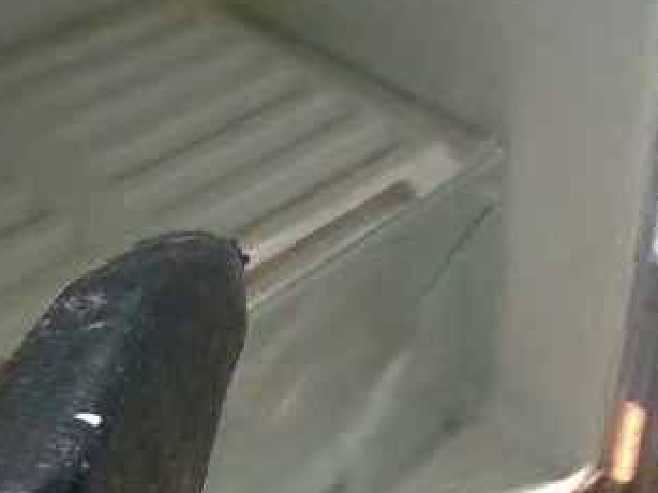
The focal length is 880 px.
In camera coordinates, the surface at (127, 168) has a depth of 17 inches.
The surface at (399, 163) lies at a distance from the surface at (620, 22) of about 5 inches.
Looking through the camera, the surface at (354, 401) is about 20 inches away.
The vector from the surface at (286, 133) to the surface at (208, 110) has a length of 2 inches.
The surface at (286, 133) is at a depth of 18 inches.
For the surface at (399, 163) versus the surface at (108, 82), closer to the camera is the surface at (399, 163).
